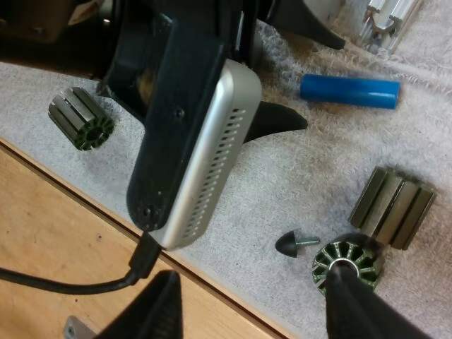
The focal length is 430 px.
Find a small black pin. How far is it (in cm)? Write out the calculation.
Location: (289, 244)
Edges: (290, 231), (300, 248)
Apparent span = √((300 - 290)² + (248 - 231)²) = 20 px
Actual span ≈ 1.5 cm
Depth = focal length × actual span / apparent span = 430 × 1.5 / 20 = 32.2 cm
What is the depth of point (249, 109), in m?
0.167
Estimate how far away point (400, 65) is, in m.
0.288
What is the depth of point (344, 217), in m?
0.307
